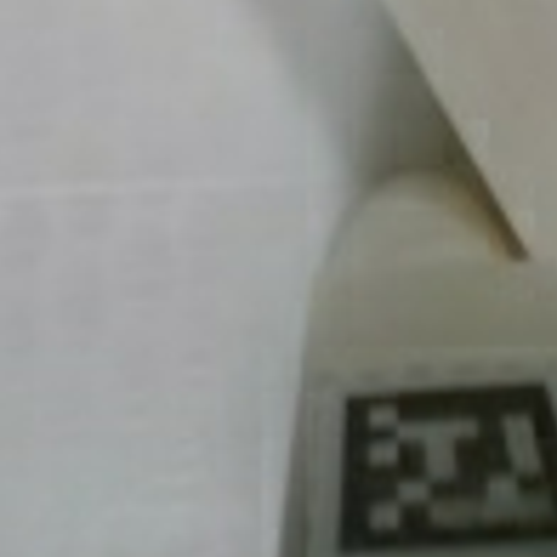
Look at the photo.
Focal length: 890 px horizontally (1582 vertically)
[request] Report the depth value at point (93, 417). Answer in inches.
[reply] Somewhere near 5.7 in.
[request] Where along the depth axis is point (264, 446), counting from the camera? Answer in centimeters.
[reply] The camera is 14.3 cm from point (264, 446).
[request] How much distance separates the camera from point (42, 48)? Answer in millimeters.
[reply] Point (42, 48) sits about 136 mm away.
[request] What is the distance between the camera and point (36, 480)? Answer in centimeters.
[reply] Roughly 14.7 cm from the viewpoint.
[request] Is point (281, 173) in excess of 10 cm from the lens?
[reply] Yes
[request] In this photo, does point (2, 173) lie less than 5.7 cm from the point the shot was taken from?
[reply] No
